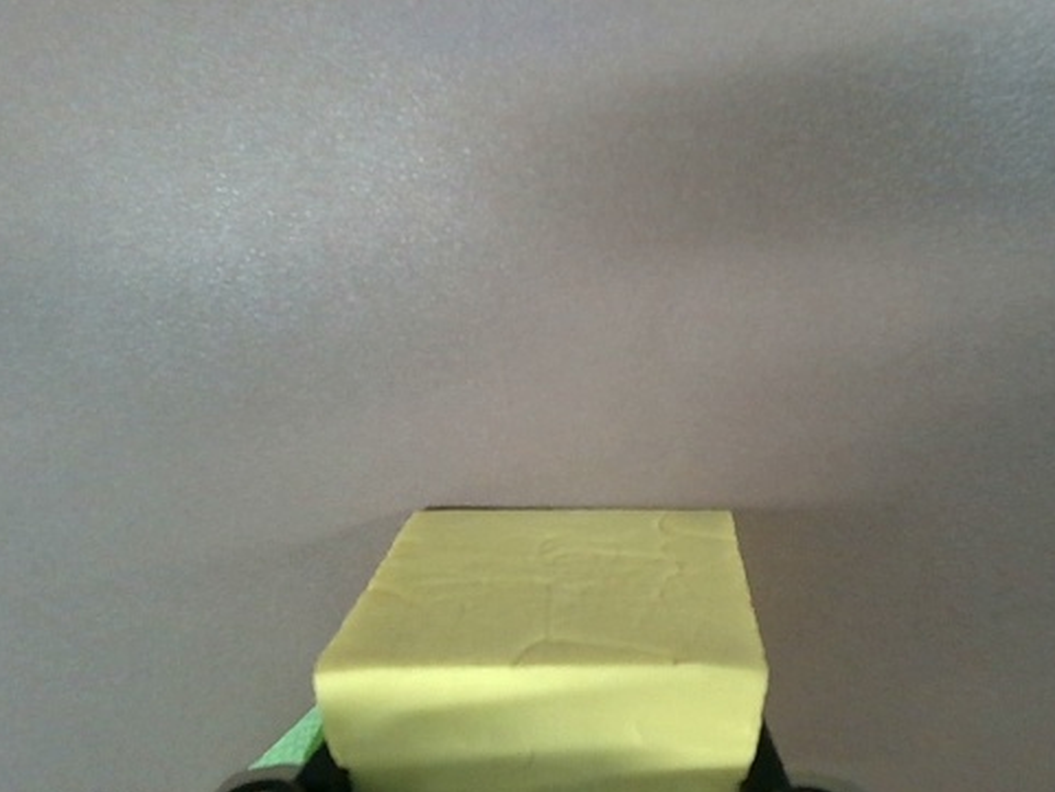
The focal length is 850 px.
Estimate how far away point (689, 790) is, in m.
0.12
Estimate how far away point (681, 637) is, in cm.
12.0
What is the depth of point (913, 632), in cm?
17.8
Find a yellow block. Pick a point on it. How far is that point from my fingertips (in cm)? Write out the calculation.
Where the fingertips would meet: at (558, 750), depth: about 16.4 cm
Yellow block: at (540, 683), depth: about 11.4 cm
Ahead = object depth - fingertip depth = 11.4 - 16.4 = -5.0 cm
Right of the fingertips: about 0.1 cm
Down from the fingertips: about -2.8 cm
Total distance = sqrt(ahead^2 + right^2 + down^2) = sqrt((-5.0)^2 + 0.1^2 + (-2.8)^2) = 5.7 cm
